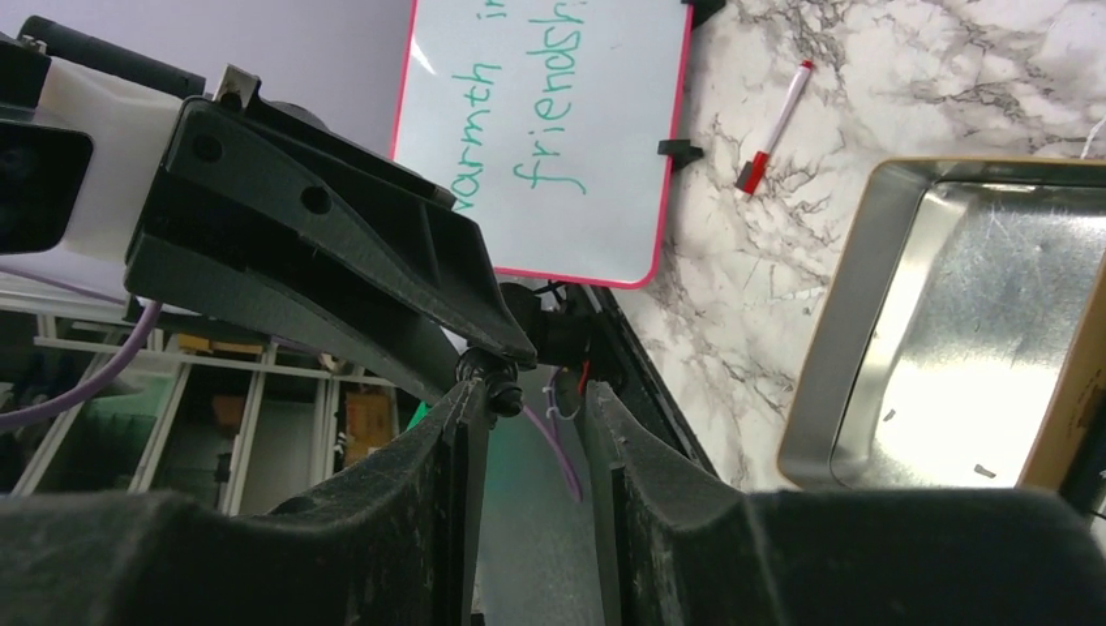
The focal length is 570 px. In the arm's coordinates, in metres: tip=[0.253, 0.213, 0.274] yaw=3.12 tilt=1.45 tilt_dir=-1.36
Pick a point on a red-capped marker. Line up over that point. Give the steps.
Red-capped marker: pixel (754, 166)
Going straight down, the gripper lands at: (1048, 464)
Error right in the picture ≈ -0.117 m
Error up in the picture ≈ 0.255 m
Picture right, in the arm's axes = (cos(yaw), sin(yaw)) = (cos(3.12), sin(3.12)) = (-1.000, 0.022)
Picture up, in the arm's axes = (-sin(yaw), cos(yaw)) = (-0.022, -1.000)
Move = error right × picture right + error up × picture up = -0.117 × (-1.000, 0.022) + 0.255 × (-0.022, -1.000) = (0.111, -0.258) m
New position = tip + move = (0.253, 0.213) + (0.111, -0.258) = (0.364, -0.045) m
Distance to move = √(0.111² + (-0.258)²) = 0.281 m
Already lined up (within 0.02 m)? 0.281 ≥ 0.02, so no
